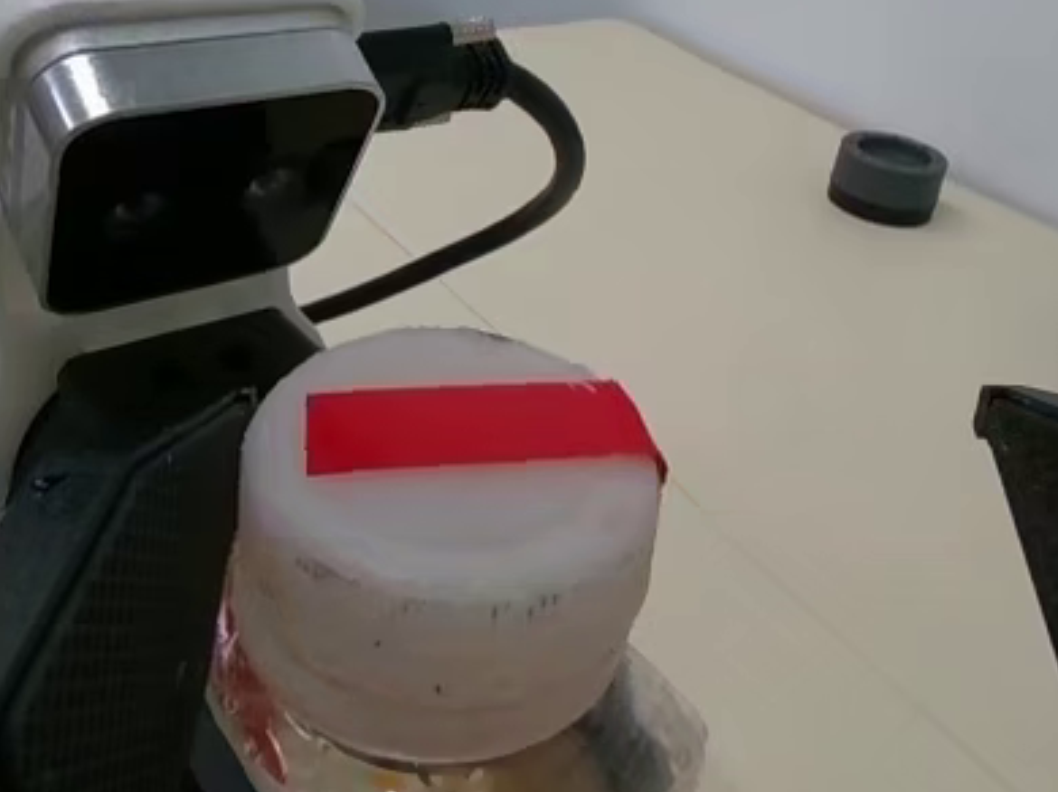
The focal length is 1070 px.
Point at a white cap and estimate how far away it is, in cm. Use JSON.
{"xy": [438, 617], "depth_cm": 8.8}
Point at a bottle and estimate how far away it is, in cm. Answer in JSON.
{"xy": [462, 752], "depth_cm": 9.8}
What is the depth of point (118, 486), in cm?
7.4
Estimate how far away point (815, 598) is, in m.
0.35
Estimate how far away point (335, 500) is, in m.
0.09
